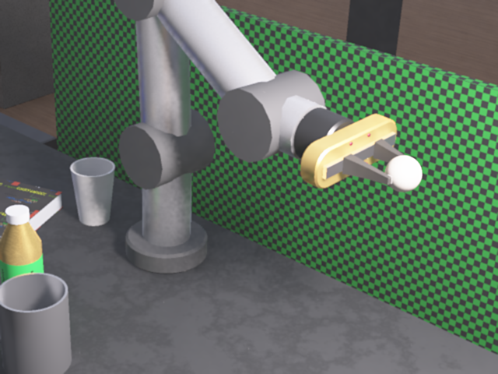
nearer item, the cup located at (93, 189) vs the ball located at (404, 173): The ball.
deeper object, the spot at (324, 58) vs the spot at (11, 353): The spot at (324, 58).
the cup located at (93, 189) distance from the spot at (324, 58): 43.5 cm.
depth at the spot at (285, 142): 115.4 cm.
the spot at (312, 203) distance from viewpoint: 163.6 cm.
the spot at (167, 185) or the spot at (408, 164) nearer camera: The spot at (408, 164).
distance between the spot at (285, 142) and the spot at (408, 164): 16.8 cm.
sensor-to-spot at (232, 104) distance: 118.0 cm.
